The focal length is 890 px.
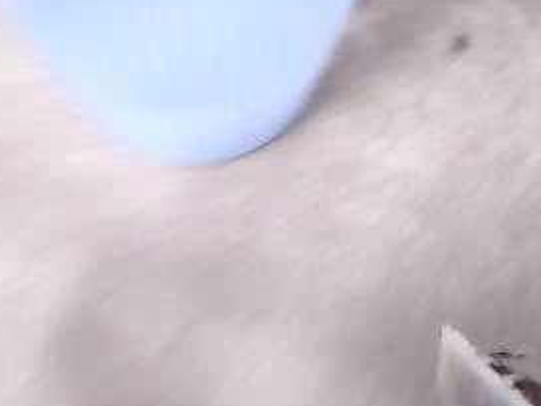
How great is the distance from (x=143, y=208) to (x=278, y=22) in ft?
0.245

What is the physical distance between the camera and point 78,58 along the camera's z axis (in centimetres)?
13.7

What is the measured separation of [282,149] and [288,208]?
1.4cm

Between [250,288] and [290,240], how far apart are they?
13 mm

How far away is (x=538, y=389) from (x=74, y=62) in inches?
3.29

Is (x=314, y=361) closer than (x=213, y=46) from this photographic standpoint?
No

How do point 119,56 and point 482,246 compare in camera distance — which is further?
point 482,246

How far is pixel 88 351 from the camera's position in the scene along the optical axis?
0.597ft

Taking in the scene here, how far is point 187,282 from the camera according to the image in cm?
18.7

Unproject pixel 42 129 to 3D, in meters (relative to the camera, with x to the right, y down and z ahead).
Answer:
(-0.051, -0.017, 0.195)

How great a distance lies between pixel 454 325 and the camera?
187mm

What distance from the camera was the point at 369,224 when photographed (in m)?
0.192

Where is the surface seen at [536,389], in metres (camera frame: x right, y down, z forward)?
(0.029, 0.021, 0.106)

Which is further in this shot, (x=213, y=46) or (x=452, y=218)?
(x=452, y=218)

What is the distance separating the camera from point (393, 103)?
200mm

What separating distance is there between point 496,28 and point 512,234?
4.7 cm

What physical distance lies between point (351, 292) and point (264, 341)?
0.021 metres

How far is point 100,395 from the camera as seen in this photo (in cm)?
18.0

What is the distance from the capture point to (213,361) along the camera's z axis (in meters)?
0.182

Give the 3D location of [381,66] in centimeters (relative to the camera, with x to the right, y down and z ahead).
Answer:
(2.4, -3.0, 20.3)

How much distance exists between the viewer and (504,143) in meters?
0.199
